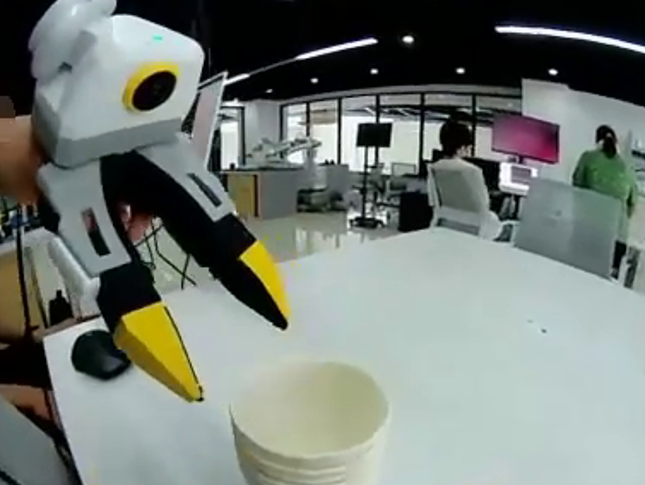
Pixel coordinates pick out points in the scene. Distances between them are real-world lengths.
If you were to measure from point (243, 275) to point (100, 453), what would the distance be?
0.219 meters

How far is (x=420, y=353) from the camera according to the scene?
1.381 feet

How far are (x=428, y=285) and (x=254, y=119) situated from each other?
5.584 meters

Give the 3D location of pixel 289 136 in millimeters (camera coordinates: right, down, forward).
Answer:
(-503, -1781, 5812)

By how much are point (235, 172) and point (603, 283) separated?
4878 millimetres

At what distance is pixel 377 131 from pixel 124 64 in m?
4.706

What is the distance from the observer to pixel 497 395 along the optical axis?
0.337 m

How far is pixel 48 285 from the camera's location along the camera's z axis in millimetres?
1756

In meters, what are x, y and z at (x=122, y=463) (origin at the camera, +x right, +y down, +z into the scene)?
(-0.166, 0.175, 0.222)

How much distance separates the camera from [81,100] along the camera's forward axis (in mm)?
121

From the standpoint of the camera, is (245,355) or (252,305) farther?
(245,355)

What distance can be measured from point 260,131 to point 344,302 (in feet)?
18.302

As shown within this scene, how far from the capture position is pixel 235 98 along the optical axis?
5738 mm

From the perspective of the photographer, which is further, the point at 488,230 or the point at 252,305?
the point at 488,230

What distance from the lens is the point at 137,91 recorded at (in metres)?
0.135

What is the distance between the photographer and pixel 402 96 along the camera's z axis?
541.8 cm

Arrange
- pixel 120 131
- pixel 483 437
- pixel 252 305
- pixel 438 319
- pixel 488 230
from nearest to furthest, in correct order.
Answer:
pixel 120 131, pixel 252 305, pixel 483 437, pixel 438 319, pixel 488 230

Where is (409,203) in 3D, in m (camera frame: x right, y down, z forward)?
(1.091, -0.521, 4.456)

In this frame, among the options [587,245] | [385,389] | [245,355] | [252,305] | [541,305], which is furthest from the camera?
[587,245]

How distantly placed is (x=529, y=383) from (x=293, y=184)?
197.35 inches

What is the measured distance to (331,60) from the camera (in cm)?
525.5

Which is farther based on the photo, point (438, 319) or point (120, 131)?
point (438, 319)

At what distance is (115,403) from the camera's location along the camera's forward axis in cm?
29.7
